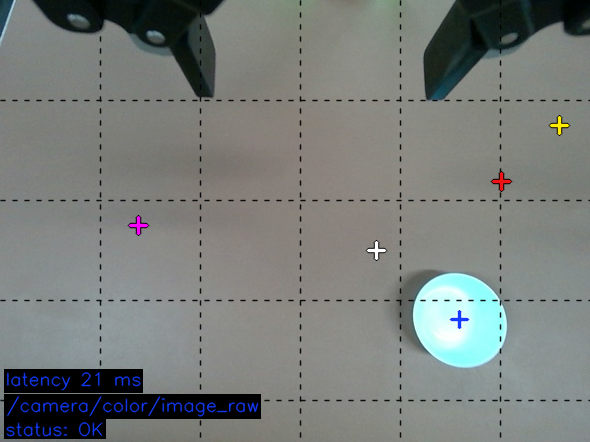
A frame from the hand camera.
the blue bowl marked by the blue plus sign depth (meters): 0.507
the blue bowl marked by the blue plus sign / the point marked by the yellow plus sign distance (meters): 0.357
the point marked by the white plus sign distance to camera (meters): 0.542
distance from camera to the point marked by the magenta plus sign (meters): 0.579
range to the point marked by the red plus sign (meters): 0.554
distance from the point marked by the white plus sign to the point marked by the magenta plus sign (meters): 0.382
